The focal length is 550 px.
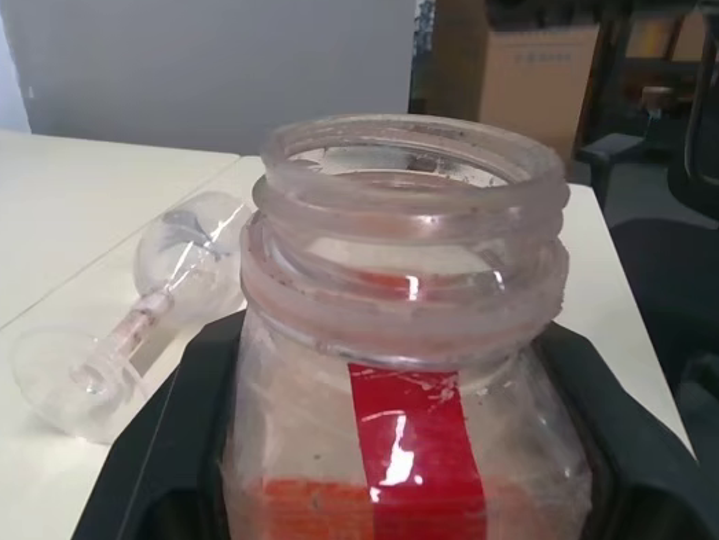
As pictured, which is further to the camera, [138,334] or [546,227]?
[138,334]

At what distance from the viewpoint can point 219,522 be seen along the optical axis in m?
0.061

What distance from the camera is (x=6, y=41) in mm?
709

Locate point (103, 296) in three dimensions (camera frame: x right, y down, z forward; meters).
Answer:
(-0.170, 0.017, 0.350)

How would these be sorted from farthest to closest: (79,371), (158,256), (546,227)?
(158,256) → (79,371) → (546,227)

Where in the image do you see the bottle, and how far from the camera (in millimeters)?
[407,396], 65 millimeters

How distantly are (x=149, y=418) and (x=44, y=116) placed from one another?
2.775ft

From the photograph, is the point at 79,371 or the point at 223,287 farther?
the point at 223,287

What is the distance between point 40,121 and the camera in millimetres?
760

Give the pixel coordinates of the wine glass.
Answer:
(136, 320)

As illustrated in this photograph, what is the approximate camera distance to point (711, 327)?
0.846m

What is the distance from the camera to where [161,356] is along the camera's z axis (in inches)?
11.64

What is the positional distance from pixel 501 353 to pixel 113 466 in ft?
0.158

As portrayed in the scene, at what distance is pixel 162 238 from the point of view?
296 millimetres

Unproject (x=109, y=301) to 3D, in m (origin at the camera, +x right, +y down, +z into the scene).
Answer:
(-0.163, 0.021, 0.344)

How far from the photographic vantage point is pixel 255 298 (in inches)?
2.60

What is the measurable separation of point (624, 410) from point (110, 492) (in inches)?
2.48

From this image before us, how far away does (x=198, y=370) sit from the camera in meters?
0.070

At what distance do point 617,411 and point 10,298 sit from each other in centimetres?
38.0
